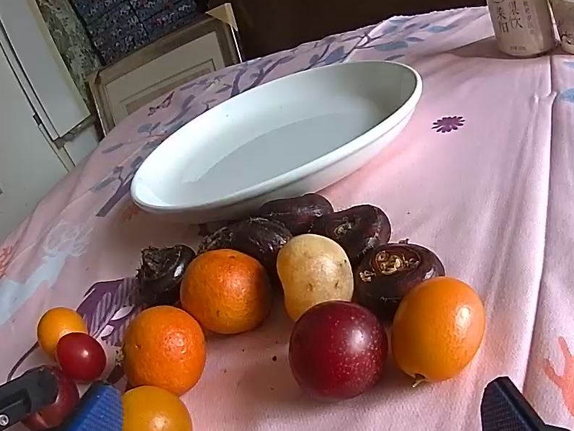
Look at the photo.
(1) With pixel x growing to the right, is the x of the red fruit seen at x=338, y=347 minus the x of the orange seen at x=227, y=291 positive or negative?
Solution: Positive
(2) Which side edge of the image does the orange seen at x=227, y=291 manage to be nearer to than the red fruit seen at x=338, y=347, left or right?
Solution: Left
